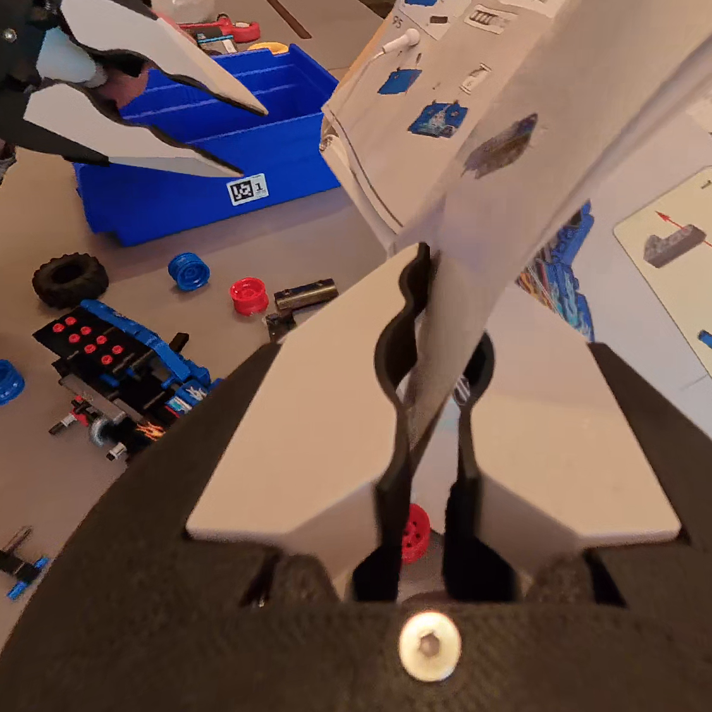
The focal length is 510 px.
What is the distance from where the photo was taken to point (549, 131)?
86mm

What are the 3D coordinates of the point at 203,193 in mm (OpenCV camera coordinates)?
(-156, -174, 548)

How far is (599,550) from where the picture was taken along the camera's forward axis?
0.203 ft

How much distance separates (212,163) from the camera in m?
0.284

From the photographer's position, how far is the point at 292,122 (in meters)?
0.518

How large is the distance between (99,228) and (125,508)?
20.78 inches

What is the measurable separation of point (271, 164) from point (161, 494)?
533 mm

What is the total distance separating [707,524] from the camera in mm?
61

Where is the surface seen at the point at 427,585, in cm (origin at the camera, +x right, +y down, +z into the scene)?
(4.7, 13.8, 33.0)

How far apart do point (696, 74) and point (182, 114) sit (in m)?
0.713

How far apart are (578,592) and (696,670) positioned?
13 millimetres

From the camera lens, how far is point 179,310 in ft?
1.642

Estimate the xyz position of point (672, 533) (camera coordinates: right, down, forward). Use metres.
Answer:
(0.040, 0.022, 0.061)

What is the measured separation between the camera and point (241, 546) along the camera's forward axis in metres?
0.069

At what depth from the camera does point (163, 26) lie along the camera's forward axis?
0.256 metres

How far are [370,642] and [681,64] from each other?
0.079m

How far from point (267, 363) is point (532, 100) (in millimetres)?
74

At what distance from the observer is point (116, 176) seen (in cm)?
49.5
